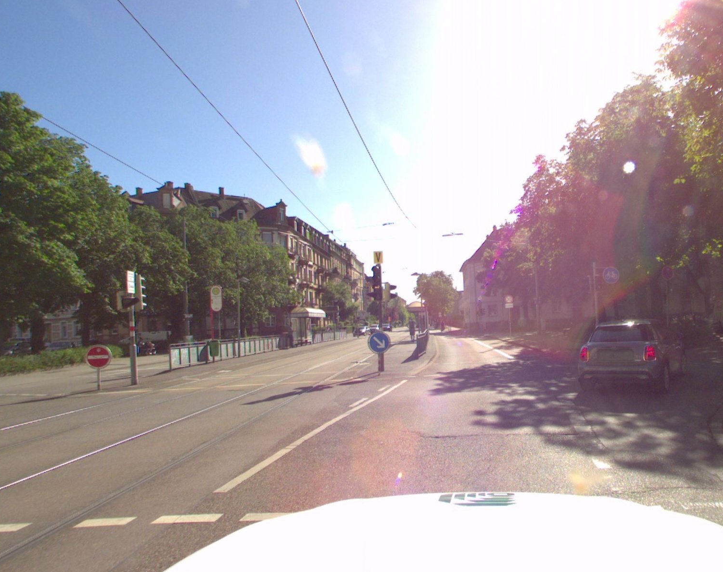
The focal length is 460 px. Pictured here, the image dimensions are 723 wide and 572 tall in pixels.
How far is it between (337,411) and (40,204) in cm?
2379

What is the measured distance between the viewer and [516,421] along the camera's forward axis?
21.3 feet

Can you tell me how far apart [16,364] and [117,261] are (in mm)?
11795

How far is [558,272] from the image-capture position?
20.6 meters

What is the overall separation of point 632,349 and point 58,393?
15030mm

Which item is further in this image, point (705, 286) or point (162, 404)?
point (705, 286)

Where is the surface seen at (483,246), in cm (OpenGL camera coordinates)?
(1935, 600, -7011)

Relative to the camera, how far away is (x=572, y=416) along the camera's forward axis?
646 cm

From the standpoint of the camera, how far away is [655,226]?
17.4 meters

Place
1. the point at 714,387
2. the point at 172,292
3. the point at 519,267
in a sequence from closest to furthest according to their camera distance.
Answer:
the point at 714,387 < the point at 172,292 < the point at 519,267

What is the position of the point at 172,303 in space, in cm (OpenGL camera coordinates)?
(-1501, -160, -4404)

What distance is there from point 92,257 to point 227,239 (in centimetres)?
1502

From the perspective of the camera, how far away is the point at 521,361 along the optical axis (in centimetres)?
1619

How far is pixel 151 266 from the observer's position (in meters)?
34.5

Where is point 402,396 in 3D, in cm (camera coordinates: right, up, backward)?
(91, -224, -947)

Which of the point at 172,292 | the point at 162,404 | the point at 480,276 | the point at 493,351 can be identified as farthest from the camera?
the point at 480,276

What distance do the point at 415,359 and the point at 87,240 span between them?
22988 mm

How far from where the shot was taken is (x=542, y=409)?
7073mm

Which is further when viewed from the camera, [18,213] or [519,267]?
[519,267]

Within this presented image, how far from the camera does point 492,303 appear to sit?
219ft

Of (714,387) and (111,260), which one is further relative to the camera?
(111,260)

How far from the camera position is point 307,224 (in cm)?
8325

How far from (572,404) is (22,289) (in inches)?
1212
